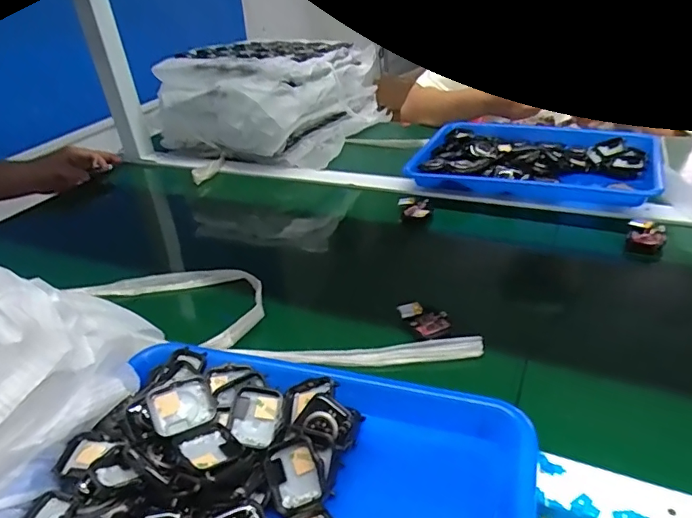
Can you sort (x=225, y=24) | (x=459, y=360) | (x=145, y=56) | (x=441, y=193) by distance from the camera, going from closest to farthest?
1. (x=459, y=360)
2. (x=441, y=193)
3. (x=145, y=56)
4. (x=225, y=24)

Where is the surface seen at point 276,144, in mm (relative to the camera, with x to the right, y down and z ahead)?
(-112, -185, 812)

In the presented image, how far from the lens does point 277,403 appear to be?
1.221 feet

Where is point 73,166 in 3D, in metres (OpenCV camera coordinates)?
(-0.481, -0.164, 0.890)

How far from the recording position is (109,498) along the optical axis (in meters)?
0.311

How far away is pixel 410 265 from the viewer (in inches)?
99.15

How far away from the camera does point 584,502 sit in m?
0.327

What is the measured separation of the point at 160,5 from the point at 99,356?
1.079m

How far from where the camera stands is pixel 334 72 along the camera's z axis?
0.858 m

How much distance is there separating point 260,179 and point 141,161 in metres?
0.244

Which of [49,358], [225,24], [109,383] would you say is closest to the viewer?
[49,358]

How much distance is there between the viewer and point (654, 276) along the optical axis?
40.43 inches

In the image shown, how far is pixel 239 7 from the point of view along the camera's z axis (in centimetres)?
180.0

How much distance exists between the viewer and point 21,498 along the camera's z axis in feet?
1.122

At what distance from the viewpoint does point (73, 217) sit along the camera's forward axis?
37.07 inches

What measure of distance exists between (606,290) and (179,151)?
0.915 meters

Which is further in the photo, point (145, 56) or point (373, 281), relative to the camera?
point (373, 281)

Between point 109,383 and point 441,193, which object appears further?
point 441,193

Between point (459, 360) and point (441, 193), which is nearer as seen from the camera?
point (459, 360)

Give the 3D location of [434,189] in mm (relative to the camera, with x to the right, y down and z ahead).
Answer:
(127, -100, 723)

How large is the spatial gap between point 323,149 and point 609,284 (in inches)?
26.48

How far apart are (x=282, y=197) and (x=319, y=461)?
640mm

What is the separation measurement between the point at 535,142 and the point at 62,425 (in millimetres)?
735
